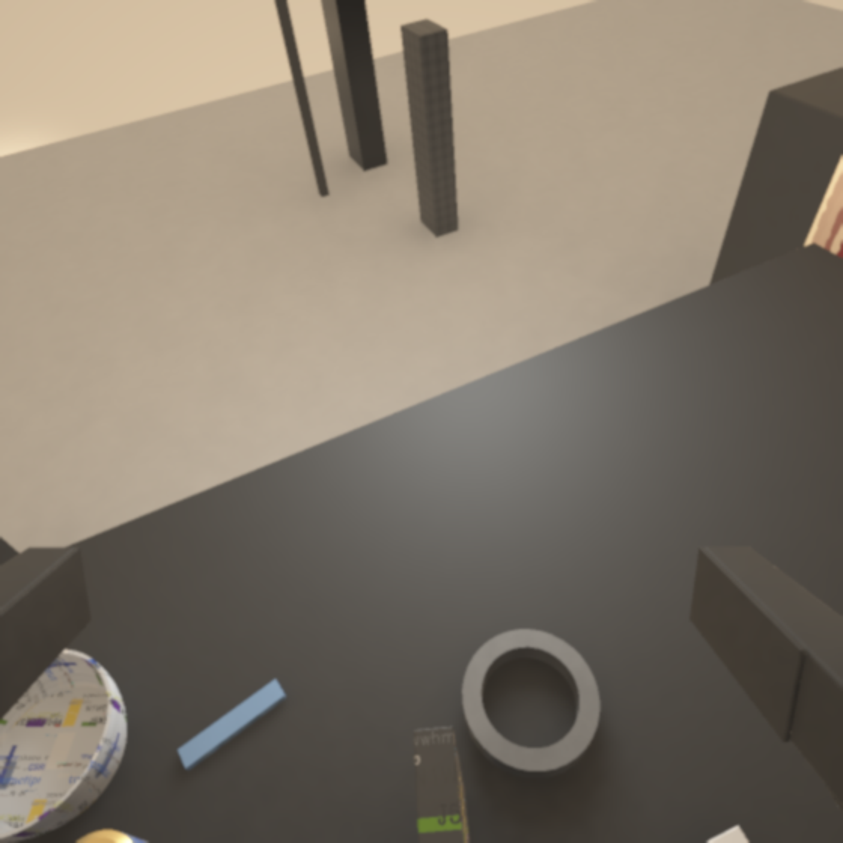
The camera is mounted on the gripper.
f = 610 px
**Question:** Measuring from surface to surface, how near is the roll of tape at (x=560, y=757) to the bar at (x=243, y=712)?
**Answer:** 15.0cm.

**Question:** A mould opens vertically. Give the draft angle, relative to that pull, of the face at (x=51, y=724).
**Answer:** 90 deg.

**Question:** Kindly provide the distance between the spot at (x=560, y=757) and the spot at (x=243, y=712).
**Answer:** 25.6cm.

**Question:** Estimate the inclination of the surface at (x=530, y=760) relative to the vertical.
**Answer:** 89 deg.

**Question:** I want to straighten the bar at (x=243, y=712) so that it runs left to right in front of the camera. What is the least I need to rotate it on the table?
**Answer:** 37 deg.

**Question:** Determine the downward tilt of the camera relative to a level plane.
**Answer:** 48 deg.

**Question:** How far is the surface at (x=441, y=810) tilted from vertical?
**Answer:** 90 deg.

